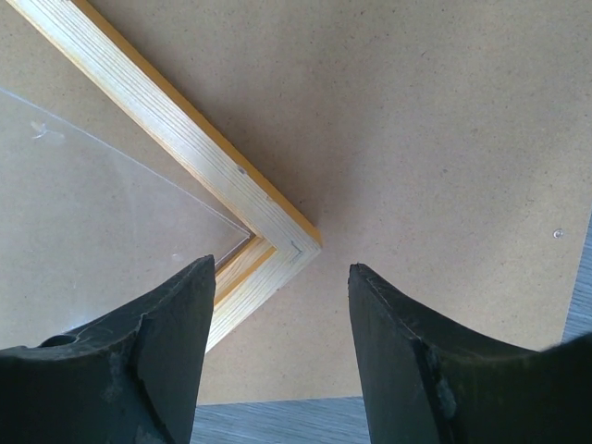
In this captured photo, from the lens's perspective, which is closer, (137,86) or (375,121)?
(137,86)

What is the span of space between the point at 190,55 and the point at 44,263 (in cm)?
12.4

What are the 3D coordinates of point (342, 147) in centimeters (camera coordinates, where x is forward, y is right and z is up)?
(18.1, 2.1, 3.3)

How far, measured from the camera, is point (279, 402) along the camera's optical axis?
232mm

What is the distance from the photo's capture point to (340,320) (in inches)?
8.37

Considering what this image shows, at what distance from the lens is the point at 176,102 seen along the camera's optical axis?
0.510 ft

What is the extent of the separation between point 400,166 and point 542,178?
0.068 meters

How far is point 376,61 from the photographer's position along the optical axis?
0.553 feet

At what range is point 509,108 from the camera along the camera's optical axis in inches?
6.99

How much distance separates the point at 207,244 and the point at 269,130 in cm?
6.3

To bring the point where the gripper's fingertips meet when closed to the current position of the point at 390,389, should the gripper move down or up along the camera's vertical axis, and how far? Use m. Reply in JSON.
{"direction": "down", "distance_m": 0.020}

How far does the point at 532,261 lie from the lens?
204 millimetres

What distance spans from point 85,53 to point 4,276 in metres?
0.123

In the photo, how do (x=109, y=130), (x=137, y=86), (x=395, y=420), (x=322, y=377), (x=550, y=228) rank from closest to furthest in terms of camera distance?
(x=395, y=420) < (x=137, y=86) < (x=109, y=130) < (x=550, y=228) < (x=322, y=377)

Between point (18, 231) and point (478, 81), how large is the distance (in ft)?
0.729

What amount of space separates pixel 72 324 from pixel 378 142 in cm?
18.0

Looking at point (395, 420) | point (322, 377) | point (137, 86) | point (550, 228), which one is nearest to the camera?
point (395, 420)

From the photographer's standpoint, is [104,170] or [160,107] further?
[104,170]

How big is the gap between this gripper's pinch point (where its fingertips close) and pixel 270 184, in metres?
0.047

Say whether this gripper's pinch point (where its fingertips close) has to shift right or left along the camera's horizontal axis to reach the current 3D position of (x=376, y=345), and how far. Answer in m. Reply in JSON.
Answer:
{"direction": "right", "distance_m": 0.027}

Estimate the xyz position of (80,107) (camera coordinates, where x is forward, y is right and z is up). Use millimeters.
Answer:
(170, -93, 49)

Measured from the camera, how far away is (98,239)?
0.625 feet

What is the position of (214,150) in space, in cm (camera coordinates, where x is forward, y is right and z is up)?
(15.9, -3.3, 2.9)

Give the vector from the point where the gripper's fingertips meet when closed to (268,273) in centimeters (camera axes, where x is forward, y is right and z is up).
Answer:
(2.7, -0.5, -0.5)

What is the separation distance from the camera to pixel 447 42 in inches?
6.58

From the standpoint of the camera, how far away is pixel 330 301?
0.208 m

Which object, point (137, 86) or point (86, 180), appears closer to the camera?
point (137, 86)
